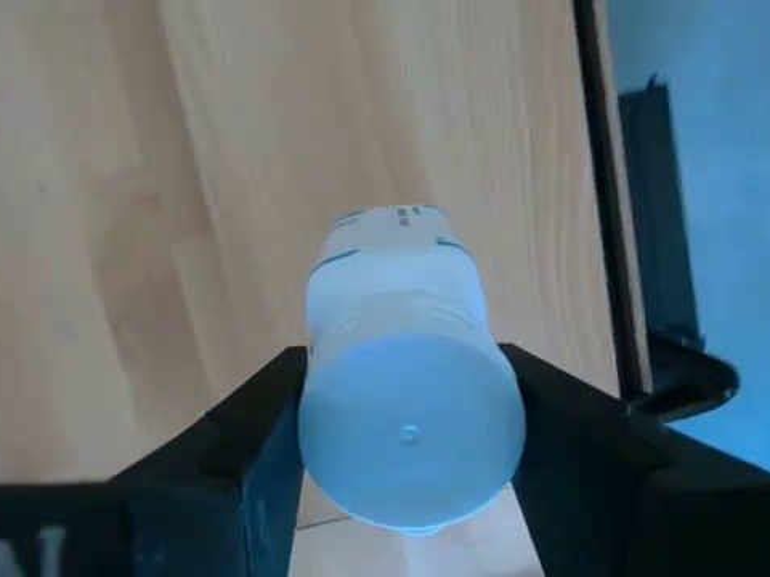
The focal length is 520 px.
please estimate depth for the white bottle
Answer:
8.1 centimeters
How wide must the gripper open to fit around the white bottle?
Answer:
3.2 centimeters
